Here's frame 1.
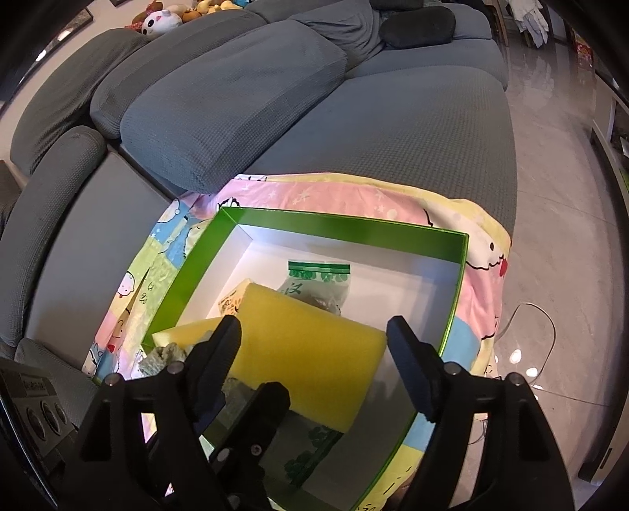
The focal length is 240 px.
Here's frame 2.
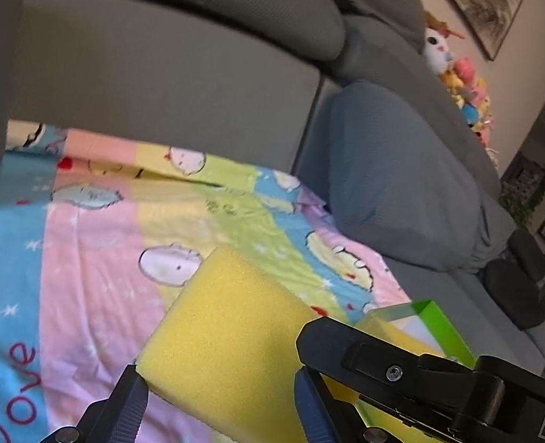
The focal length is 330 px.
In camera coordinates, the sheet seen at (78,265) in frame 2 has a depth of 28.8 centimeters.
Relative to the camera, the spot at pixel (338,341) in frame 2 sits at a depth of 10.2 centimeters.
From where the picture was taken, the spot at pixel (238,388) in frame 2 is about 10.4 centimeters away.
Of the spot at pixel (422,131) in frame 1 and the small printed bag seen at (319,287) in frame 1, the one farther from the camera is the spot at pixel (422,131) in frame 1.
